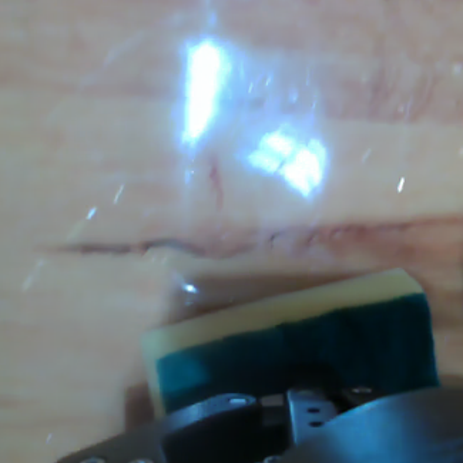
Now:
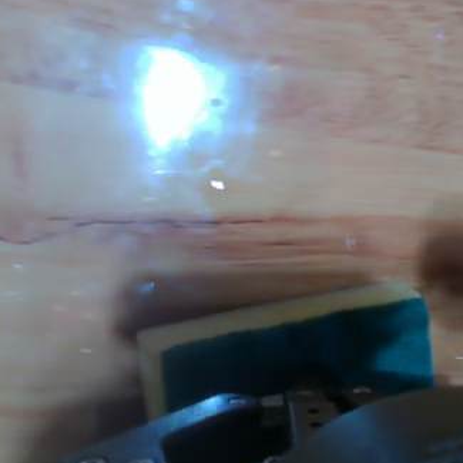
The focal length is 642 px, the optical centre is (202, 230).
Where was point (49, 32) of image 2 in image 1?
[236, 55]
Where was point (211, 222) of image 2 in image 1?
[401, 223]
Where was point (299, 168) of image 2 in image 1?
out of view
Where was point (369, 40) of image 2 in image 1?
out of view
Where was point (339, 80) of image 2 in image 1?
out of view
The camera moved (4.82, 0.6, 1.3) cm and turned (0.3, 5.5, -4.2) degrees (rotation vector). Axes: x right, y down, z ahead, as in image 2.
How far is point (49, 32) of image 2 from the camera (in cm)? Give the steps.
Match in image 1: (236, 55)
Lens distortion: small
Without the rotation = (236, 55) rotated by (-0.3, -5.5, 4.2) degrees = (187, 60)
Shift in x = 187 − 49 = 138 px
Pixels from centre = 187 − 202 = -15 px
Depth = (focal length × move right − pixels from centre × move ahead) ÷ shift = (642 × 4.82 − (-15) × 1.3) ÷ 138 = (3094.44 − (-19.5)) ÷ 138 = 3113.94 ÷ 138 = 22.6 cm
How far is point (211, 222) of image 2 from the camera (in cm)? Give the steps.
Match in image 1: (401, 223)
Lens distortion: small
Without the rotation = (401, 223) rotated by (-0.3, -5.5, 4.2) degrees = (335, 239)
Shift in x = 335 − 211 = 124 px
Pixels from centre = 335 − 202 = 133 px
Depth = (focal length × move right − pixels from centre × move ahead) ÷ shift = (642 × 4.82 − 133 × 1.3) ÷ 124 = (3094.44 − 172.9) ÷ 124 = 2921.54 ÷ 124 = 23.6 cm
